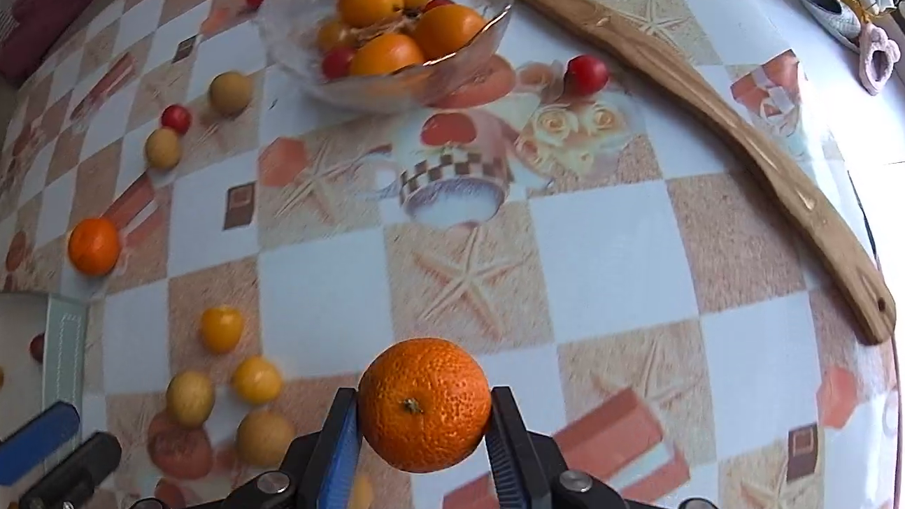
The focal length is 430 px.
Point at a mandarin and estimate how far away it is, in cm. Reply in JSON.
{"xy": [424, 404], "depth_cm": 10.0}
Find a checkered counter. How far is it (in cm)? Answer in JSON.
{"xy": [573, 264], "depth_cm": 17.4}
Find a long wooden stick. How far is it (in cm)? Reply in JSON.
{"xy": [713, 110], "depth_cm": 15.9}
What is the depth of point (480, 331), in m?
0.177
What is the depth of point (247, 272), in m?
0.207
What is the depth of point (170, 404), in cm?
18.0
